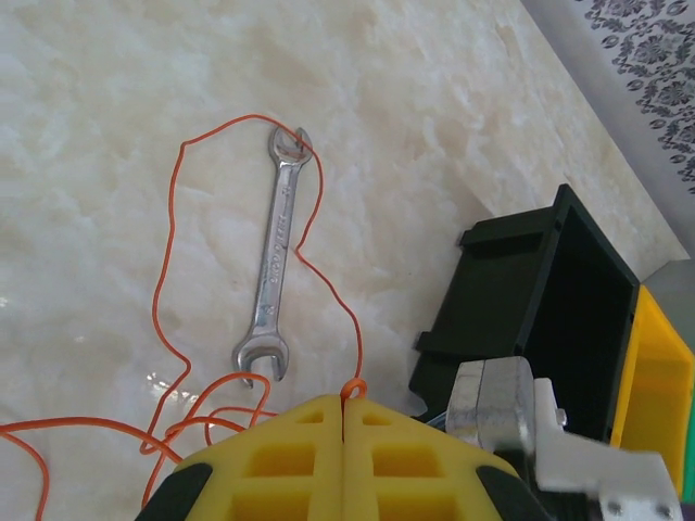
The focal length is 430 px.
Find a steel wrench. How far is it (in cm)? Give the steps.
Pixel: (264, 341)
Edges: (260, 357), (297, 141)
Apparent size = sqrt((297 - 260)**2 + (357 - 141)**2) = 219 px
Physical size ~ 12.7 cm
Depth = focal length * physical size / apparent size = 430 * 12.7 / 219 = 24.9 cm
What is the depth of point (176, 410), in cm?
20.6
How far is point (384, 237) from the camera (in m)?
0.291
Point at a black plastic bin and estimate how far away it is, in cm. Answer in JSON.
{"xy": [522, 284], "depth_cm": 25.8}
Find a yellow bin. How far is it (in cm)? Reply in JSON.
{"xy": [655, 396], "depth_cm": 37.3}
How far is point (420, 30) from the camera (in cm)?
33.3
